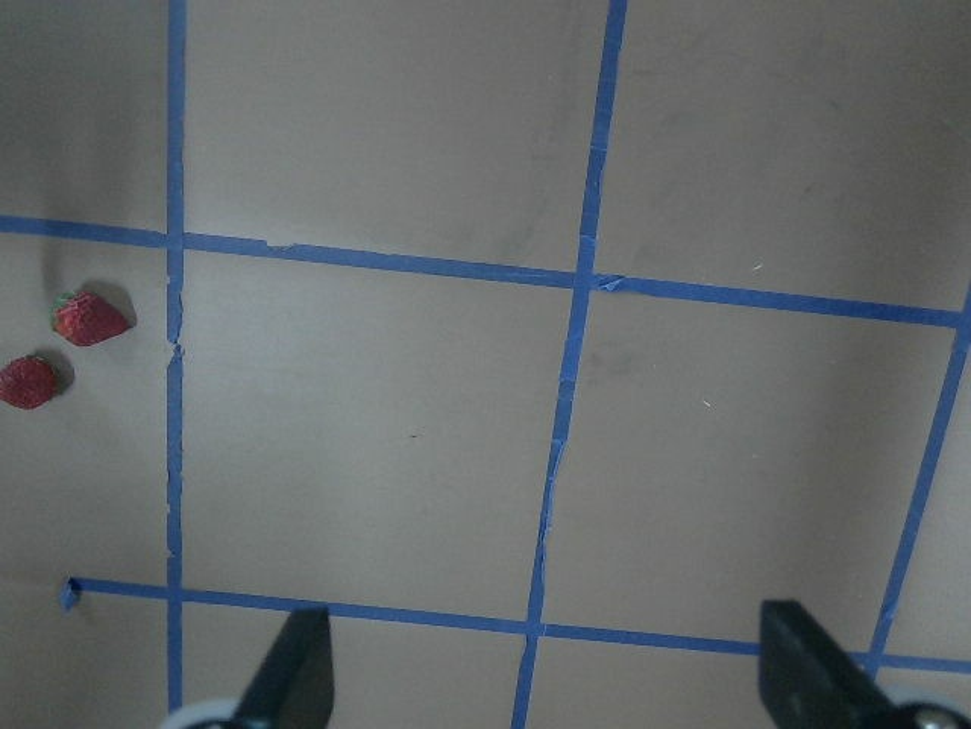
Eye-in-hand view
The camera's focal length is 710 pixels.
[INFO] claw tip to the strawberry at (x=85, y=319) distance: 35.0 cm
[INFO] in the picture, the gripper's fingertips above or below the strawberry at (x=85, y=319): below
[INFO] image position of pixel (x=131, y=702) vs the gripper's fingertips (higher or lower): lower
